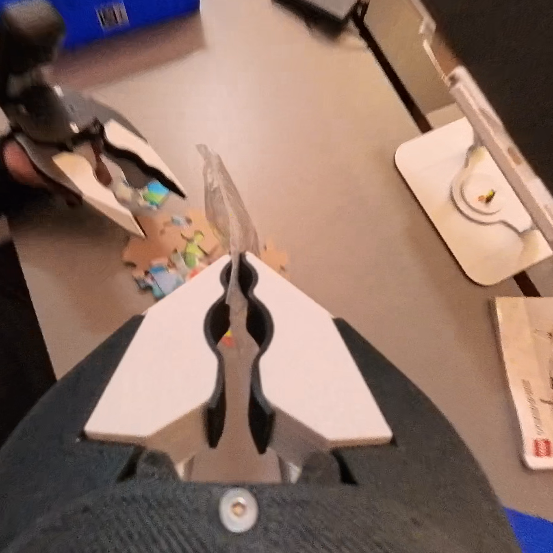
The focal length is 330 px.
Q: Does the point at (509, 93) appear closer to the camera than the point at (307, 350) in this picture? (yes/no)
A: No.
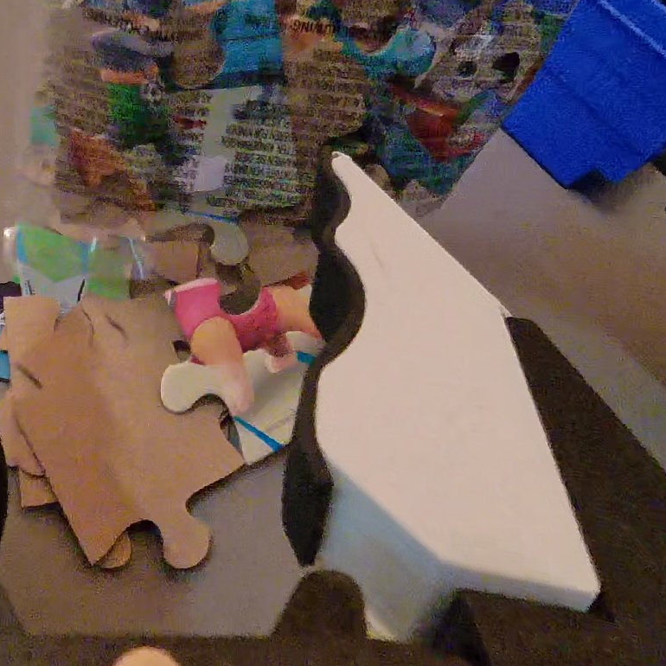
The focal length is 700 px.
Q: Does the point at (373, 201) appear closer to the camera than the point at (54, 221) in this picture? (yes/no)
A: Yes.
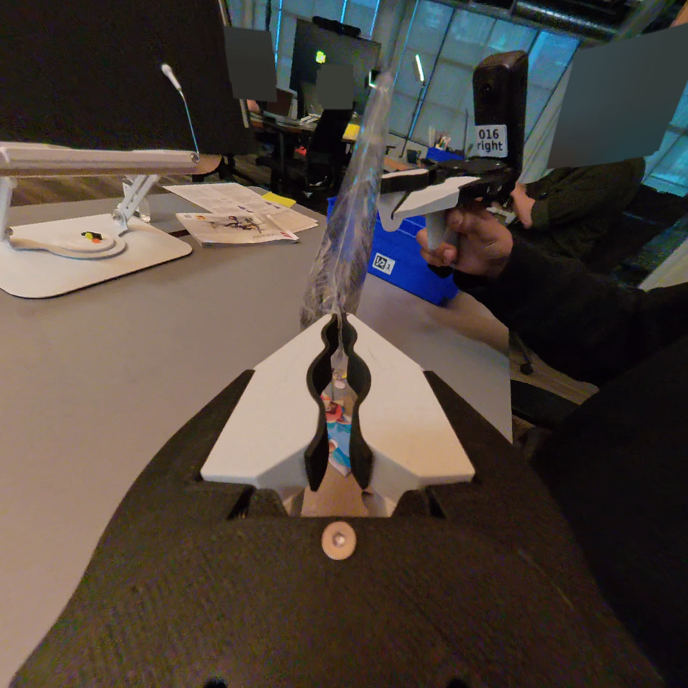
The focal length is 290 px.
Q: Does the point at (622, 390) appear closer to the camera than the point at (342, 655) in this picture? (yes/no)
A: No.
